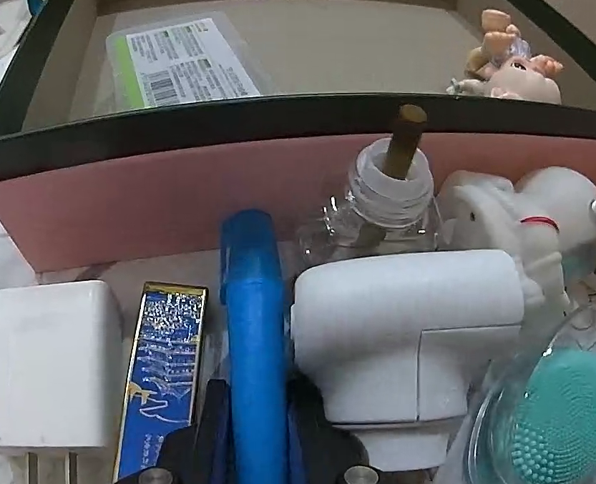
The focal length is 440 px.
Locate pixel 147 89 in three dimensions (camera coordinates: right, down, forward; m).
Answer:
(-0.053, -0.056, 0.147)

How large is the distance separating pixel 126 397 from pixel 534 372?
0.372ft

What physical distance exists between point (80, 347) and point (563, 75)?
0.273m

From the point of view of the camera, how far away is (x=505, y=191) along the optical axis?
0.414 ft

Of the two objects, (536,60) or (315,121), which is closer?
(315,121)

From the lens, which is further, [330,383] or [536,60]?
[536,60]

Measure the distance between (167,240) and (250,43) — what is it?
14.5 cm

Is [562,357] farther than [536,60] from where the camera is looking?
No

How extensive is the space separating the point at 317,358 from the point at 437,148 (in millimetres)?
75

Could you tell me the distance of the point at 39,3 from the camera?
0.837m

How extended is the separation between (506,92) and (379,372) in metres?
0.150

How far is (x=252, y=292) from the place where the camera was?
0.112 meters

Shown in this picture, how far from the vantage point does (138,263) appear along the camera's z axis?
143 millimetres

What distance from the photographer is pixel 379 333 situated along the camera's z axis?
94 millimetres

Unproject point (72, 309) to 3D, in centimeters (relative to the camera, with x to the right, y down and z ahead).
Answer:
(-6.2, 1.8, 11.0)

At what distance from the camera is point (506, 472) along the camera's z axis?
0.097 metres

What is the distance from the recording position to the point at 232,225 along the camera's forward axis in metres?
0.134

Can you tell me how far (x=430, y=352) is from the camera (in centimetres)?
9.2

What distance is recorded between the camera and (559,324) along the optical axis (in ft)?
0.385

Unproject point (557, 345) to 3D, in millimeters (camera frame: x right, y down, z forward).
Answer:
(79, 29, 113)

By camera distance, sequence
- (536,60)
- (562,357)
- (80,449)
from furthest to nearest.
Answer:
1. (536,60)
2. (562,357)
3. (80,449)

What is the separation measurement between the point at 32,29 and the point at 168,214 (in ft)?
0.334

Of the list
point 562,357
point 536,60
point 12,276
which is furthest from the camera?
point 536,60
